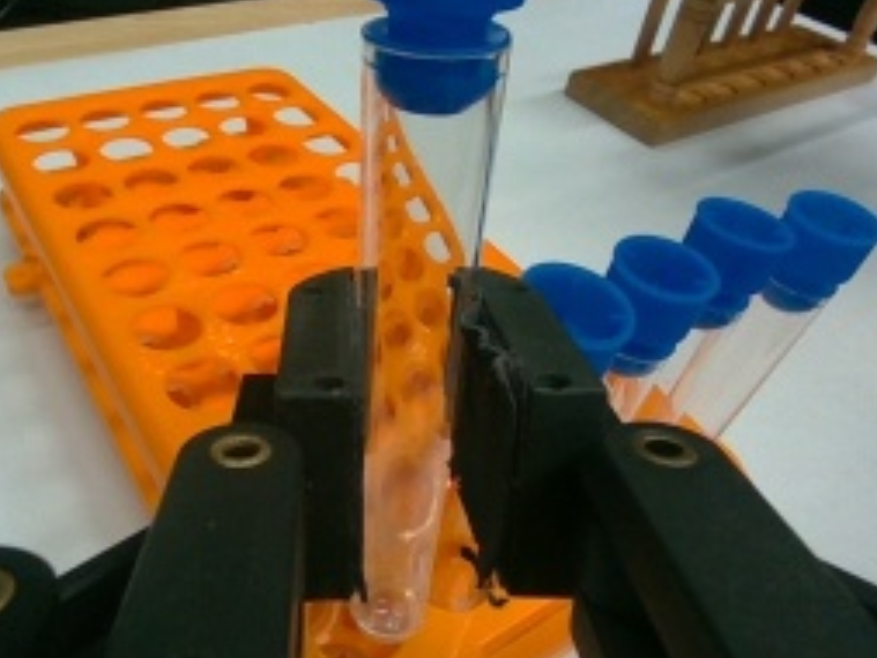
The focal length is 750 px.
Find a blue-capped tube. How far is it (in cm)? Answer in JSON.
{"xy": [840, 230], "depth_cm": 13.1}
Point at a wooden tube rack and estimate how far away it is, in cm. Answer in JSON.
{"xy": [743, 64], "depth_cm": 46.9}
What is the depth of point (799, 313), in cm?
14.1
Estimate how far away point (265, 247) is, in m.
0.225
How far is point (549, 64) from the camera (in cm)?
47.6
